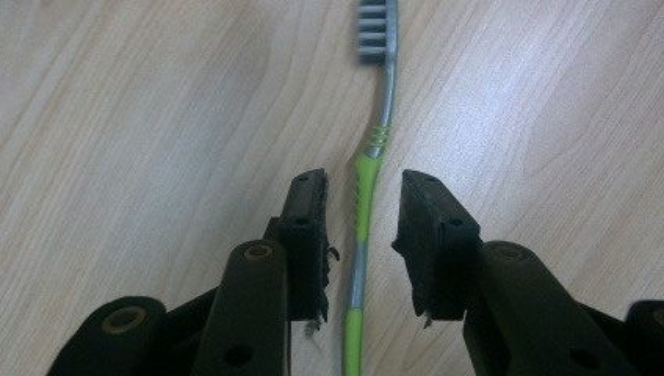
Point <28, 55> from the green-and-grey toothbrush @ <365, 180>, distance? 160 mm.
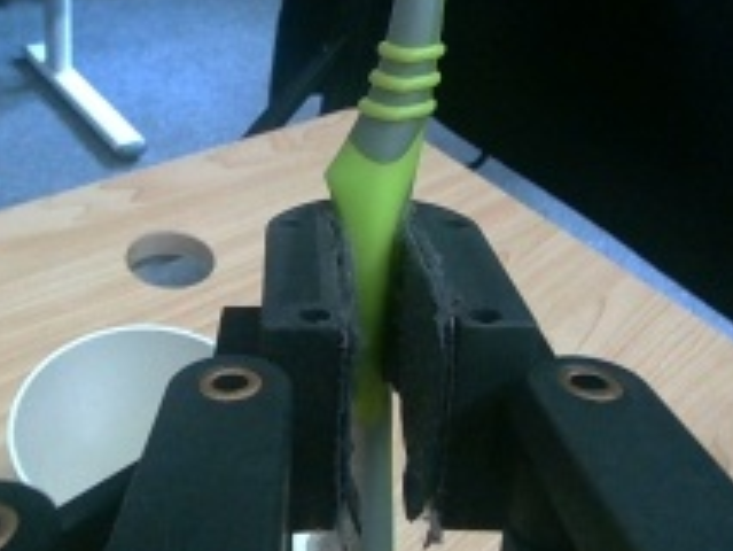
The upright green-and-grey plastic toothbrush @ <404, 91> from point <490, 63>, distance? 1350 mm.
